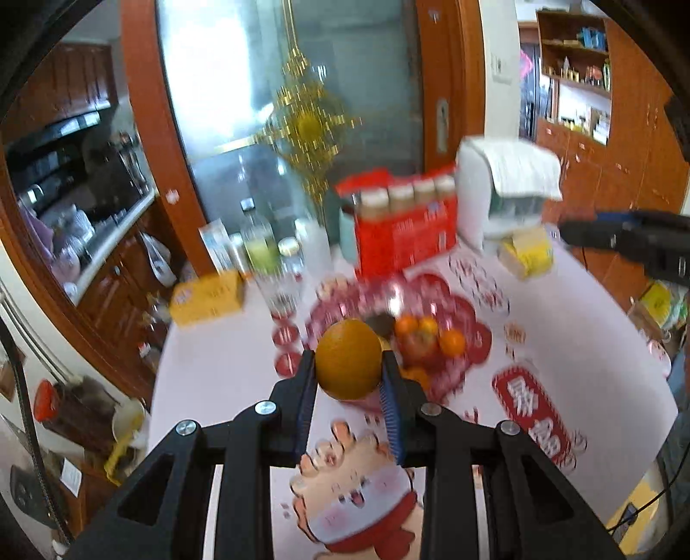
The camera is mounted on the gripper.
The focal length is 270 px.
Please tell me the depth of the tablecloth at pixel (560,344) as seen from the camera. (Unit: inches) 15.9
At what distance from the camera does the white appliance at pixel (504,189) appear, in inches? 18.1
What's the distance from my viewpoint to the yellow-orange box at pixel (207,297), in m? 0.547
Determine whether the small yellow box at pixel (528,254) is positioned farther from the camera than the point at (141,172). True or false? false
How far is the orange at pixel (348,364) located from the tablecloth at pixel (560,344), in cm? 54.3
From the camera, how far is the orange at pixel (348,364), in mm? 105
